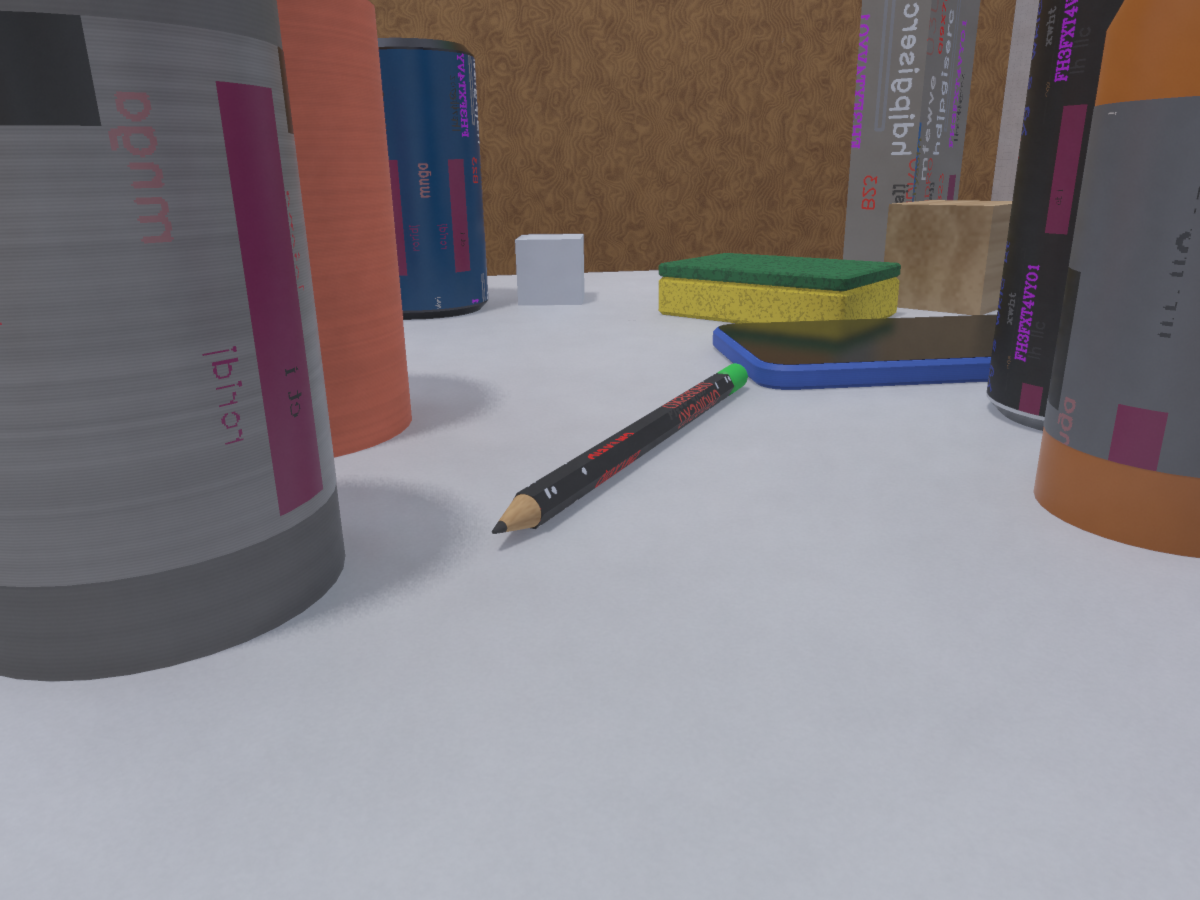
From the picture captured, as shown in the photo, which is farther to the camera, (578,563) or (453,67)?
(453,67)

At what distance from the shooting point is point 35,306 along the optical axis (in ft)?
0.340

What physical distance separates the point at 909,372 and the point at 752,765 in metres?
0.195

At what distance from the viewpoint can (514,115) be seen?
78.6 cm

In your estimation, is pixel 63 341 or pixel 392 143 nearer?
pixel 63 341

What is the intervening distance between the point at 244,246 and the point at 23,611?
0.193 ft

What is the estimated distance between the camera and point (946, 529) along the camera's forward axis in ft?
0.538

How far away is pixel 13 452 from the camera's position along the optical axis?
109 millimetres

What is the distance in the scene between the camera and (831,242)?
86.6 centimetres

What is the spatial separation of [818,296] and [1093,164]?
0.639ft

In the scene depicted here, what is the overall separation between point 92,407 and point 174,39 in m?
0.048

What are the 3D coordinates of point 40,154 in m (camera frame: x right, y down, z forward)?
(-0.066, -0.035, 0.099)

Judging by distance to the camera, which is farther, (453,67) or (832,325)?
(453,67)

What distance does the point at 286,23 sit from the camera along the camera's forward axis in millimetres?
180

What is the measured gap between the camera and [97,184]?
0.336 feet

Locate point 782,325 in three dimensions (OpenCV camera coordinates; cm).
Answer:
(7.1, -4.8, 32.8)

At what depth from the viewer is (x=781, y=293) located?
35.9cm
